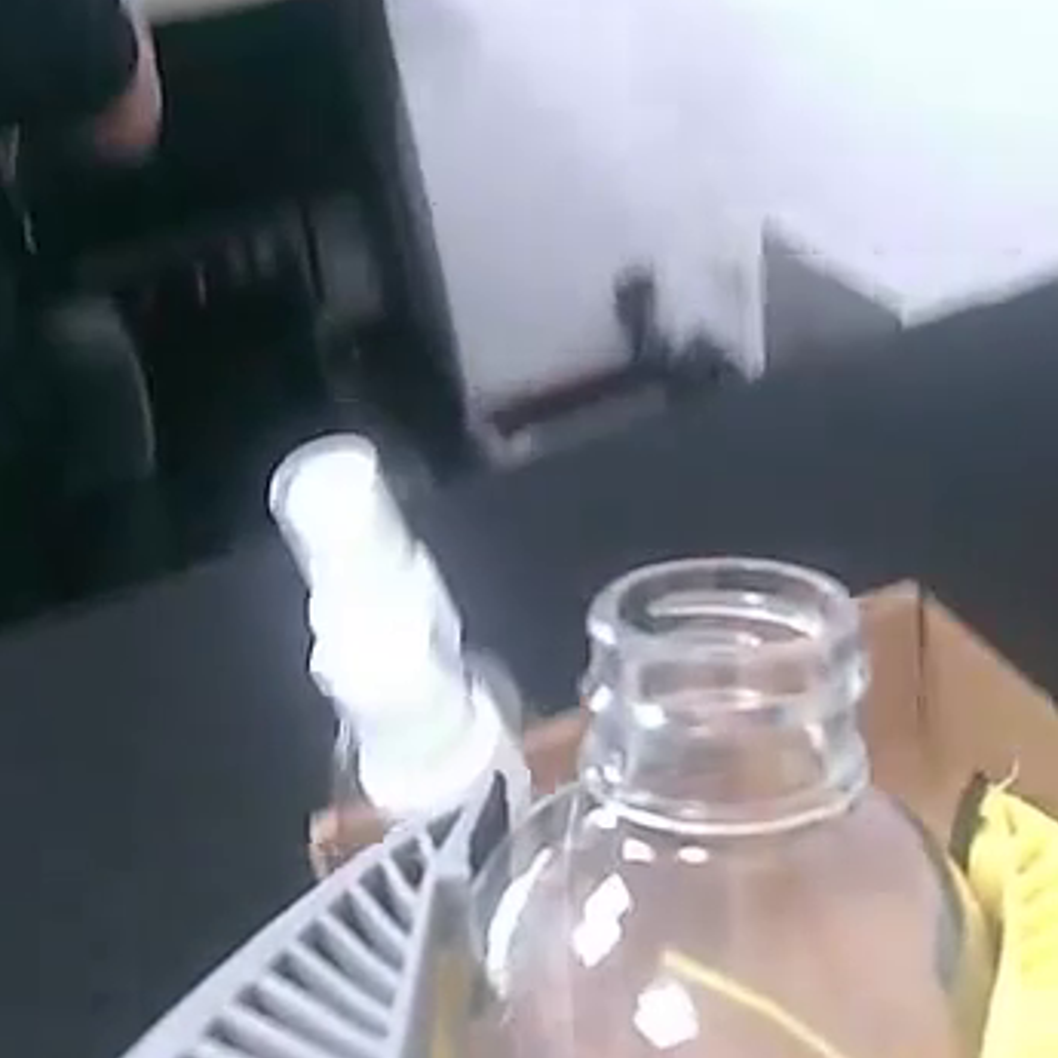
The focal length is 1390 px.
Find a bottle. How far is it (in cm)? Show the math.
Location: (716, 1050)
Edge pixels: (475, 942), (962, 957)
Apparent span = sqrt((962 - 475)^2 + (957 - 942)^2) = 487 px
Physical span ≈ 3.8 cm
Depth = focal length * physical span / apparent span = 1390 * 3.8 / 487 = 10.8 cm
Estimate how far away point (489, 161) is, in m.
1.615
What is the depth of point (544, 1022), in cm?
10.7
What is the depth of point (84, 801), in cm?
42.1
